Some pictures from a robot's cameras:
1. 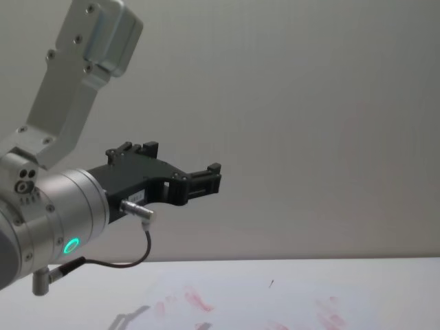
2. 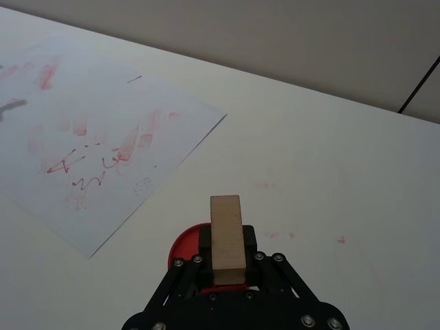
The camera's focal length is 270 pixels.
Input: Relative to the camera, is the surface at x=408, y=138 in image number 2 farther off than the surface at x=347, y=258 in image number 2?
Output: Yes.
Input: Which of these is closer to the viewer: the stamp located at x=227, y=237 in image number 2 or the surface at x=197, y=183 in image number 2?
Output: The stamp located at x=227, y=237 in image number 2 is in front.
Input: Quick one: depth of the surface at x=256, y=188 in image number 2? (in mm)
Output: 269 mm from the camera.
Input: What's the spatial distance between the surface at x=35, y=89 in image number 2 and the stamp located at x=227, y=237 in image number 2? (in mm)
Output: About 322 mm, straight-line.
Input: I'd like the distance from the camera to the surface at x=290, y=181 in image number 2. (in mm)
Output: I'd estimate 277 mm.
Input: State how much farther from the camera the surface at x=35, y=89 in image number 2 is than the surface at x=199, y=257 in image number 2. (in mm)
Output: Roughly 185 mm.
